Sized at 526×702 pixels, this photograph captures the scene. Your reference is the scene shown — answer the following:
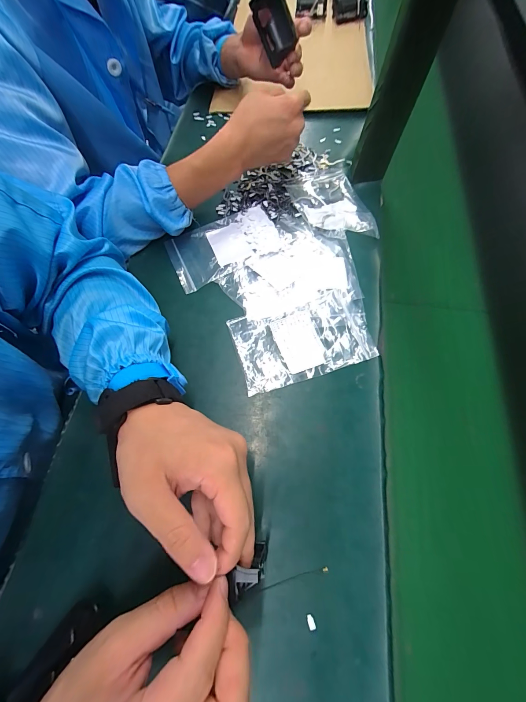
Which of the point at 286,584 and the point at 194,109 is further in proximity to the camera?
the point at 194,109

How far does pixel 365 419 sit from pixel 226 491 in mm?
182

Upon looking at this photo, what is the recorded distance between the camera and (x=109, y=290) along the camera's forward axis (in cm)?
28.7

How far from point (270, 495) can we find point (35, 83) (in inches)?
20.85

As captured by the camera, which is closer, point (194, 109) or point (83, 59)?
point (83, 59)

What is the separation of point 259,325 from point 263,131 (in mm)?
234

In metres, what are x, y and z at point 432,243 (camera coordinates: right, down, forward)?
(0.306, -0.199, 0.539)

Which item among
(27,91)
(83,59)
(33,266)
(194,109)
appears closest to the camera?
(33,266)

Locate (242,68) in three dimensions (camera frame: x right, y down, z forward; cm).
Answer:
(-3.6, -47.9, 47.3)

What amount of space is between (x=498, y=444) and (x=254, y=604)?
353 mm

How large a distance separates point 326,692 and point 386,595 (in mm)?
83

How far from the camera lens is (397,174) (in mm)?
423

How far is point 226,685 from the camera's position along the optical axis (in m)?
0.17

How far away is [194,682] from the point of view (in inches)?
6.10

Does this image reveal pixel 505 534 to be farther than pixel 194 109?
No

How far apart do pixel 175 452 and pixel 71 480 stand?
0.592 ft

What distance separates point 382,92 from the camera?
331 mm

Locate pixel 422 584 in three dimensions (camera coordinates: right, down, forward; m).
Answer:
(0.159, 0.233, 0.309)

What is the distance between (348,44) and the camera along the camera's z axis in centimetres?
57.9

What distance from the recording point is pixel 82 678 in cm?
16.8

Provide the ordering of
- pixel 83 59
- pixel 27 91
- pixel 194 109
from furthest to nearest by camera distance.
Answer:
1. pixel 194 109
2. pixel 83 59
3. pixel 27 91

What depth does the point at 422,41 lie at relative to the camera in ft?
0.94

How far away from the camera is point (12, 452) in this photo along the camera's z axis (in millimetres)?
242
